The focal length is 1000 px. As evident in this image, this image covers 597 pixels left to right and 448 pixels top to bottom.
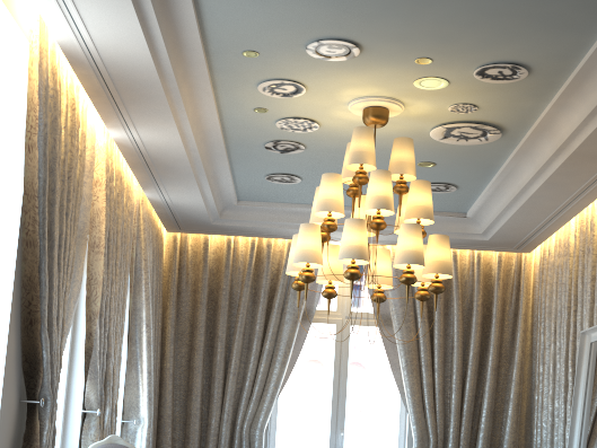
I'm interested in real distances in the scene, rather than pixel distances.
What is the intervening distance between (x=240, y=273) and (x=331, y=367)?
688cm

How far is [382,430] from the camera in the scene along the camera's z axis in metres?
20.0

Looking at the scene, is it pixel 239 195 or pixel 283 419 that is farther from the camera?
pixel 283 419

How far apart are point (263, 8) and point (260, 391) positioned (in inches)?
280

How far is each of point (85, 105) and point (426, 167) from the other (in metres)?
3.86

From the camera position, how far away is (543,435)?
1258 centimetres

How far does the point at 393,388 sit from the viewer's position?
66.3ft

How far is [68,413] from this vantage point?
387 inches

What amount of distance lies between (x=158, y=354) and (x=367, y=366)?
788cm

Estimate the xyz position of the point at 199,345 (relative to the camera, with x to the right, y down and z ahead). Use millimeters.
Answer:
(-1347, 1654, 13457)

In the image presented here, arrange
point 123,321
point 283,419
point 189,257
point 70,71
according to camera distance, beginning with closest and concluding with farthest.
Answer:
point 70,71 < point 123,321 < point 189,257 < point 283,419

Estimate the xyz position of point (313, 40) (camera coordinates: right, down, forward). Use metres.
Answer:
(0.10, -1.40, 7.79)

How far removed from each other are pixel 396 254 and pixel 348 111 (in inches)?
66.8

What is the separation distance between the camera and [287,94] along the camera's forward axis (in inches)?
351

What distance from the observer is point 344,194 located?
40.4ft

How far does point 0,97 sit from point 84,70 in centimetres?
71

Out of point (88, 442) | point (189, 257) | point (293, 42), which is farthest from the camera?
point (189, 257)

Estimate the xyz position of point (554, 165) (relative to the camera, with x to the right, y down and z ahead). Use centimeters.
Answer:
(245, -55, 991)

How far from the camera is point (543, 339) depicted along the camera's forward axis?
42.9ft

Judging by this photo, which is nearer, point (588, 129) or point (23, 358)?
point (23, 358)

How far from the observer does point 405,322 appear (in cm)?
1354

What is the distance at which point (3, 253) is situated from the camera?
730 cm
